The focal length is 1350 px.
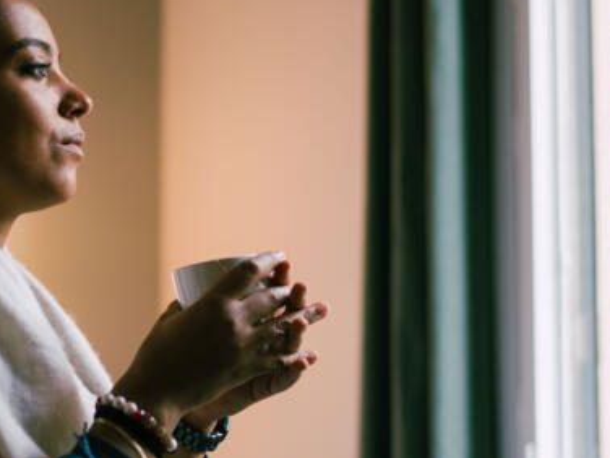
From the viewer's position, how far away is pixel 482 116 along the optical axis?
7.49ft

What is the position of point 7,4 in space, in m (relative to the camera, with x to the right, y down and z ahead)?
(-0.25, -0.19, 1.15)

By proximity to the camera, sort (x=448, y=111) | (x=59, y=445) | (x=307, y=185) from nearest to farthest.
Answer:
1. (x=59, y=445)
2. (x=448, y=111)
3. (x=307, y=185)

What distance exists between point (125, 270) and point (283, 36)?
2.29 feet

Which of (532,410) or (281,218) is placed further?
(281,218)

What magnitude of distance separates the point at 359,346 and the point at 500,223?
0.48 metres

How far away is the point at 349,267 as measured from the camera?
105 inches

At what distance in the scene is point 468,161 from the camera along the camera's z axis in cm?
226

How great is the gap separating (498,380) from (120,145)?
4.50 ft

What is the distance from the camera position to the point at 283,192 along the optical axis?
2895 mm

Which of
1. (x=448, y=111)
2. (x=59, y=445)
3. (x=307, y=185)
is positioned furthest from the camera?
(x=307, y=185)

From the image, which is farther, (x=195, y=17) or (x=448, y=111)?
(x=195, y=17)

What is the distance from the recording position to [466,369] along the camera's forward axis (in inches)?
86.9

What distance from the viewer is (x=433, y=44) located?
2238 millimetres

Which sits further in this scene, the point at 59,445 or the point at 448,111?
the point at 448,111

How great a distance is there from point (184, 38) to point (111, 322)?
71 cm

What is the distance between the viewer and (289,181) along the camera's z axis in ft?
9.43

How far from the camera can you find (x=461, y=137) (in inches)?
88.8

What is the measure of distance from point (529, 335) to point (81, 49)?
1.43 metres

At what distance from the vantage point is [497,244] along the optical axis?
2234 millimetres

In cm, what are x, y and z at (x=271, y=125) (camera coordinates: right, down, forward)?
(-7, -22, 295)

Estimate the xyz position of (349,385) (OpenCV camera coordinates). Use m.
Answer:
(0.09, 0.30, 2.62)

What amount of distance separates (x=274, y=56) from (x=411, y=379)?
3.31ft
